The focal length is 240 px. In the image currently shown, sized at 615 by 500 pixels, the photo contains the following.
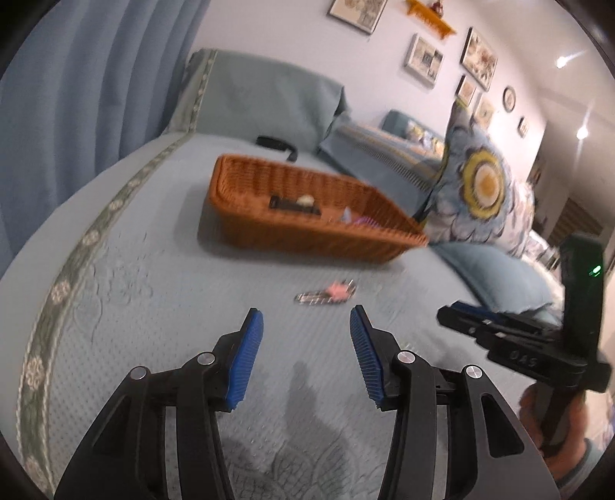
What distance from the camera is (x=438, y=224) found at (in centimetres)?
50.7

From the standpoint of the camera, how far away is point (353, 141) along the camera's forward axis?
0.909m

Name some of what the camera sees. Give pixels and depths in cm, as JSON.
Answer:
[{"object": "pink-tagged metal clip", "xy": [327, 295], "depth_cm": 23.2}]

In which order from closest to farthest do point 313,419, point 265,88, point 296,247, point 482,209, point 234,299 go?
point 313,419, point 234,299, point 296,247, point 482,209, point 265,88

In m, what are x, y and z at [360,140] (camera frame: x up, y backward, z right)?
(0.467, -0.871, 0.217)

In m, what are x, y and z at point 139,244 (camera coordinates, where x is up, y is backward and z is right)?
(0.010, -0.208, -0.181)

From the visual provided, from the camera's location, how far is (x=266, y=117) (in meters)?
0.968

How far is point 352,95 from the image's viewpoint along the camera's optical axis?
117.7 cm

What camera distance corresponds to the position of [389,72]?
1.108 metres

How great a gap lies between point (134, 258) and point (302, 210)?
18.3 centimetres

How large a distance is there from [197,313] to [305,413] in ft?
0.371

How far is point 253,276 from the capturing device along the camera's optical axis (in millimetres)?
230

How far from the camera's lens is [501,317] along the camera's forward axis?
6.43 inches

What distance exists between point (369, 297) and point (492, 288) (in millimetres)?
346

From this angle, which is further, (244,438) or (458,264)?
(458,264)

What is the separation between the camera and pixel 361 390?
159 mm

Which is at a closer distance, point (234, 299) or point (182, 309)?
point (182, 309)

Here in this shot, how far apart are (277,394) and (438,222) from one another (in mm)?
527
